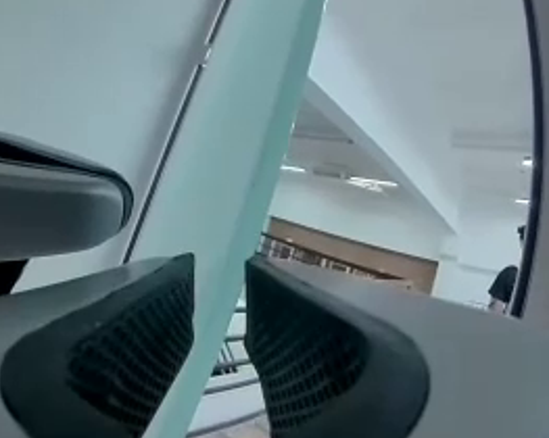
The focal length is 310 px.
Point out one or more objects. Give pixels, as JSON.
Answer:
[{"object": "dark frame post", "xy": [543, 101]}]

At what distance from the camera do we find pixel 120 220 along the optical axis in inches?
4.17

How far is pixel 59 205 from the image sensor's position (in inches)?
3.36

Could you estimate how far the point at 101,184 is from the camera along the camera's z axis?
0.10 meters

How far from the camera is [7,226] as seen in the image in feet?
0.24

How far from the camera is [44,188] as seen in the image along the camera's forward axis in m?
0.08

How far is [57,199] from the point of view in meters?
0.08
